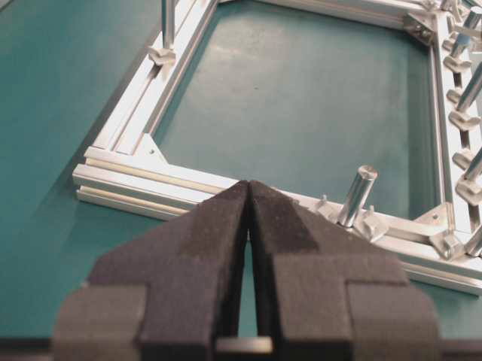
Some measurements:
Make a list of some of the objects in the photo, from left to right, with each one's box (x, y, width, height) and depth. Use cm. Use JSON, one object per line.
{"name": "silver aluminum frame", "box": [73, 0, 409, 295], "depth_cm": 36.3}
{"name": "silver metal rod", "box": [161, 0, 14, 50], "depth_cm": 42.1}
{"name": "silver metal rod", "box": [337, 165, 41, 62], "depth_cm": 31.1}
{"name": "silver metal rod", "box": [456, 63, 26, 49], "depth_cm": 39.5}
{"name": "silver metal rod", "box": [464, 147, 18, 33], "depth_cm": 35.5}
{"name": "silver metal rod", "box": [465, 226, 17, 31], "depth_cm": 32.3}

